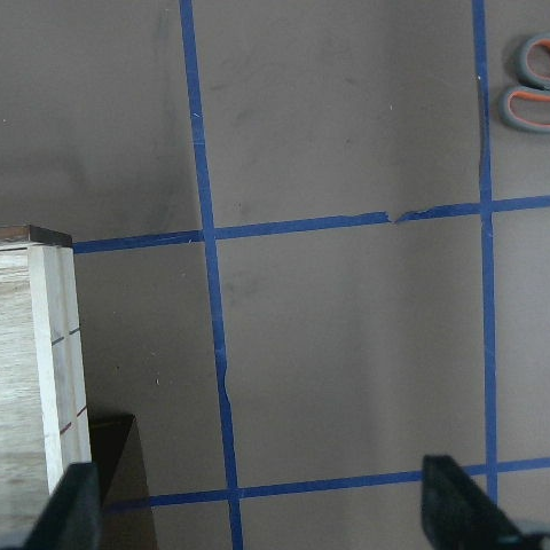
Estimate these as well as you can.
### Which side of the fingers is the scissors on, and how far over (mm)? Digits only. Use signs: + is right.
254

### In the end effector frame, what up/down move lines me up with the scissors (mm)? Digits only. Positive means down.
-183

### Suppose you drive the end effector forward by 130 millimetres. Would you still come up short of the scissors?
Yep

